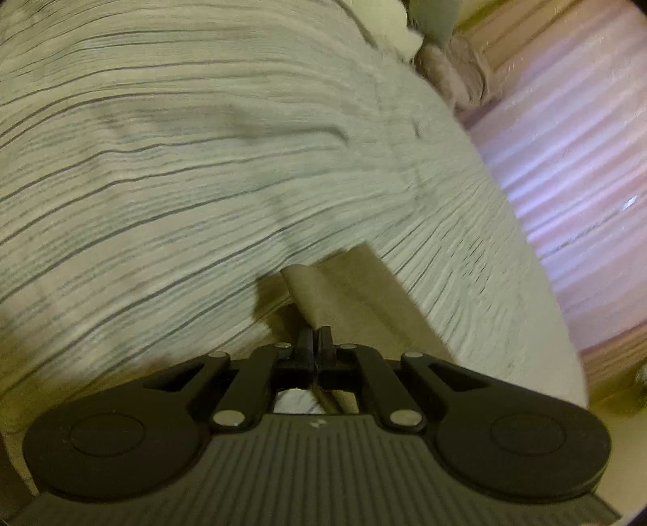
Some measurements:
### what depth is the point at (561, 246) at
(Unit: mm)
1434 mm

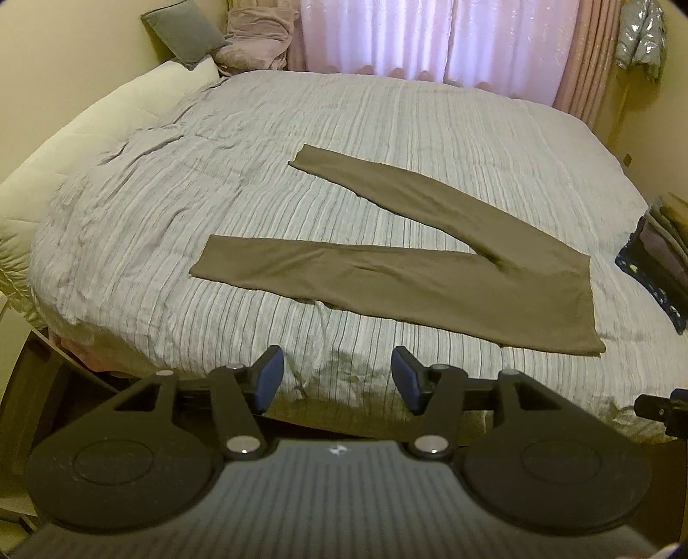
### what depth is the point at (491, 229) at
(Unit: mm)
650 mm

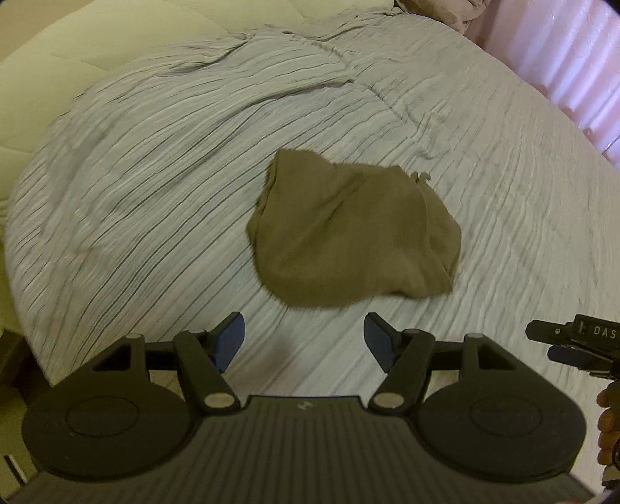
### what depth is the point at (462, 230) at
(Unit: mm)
385 mm

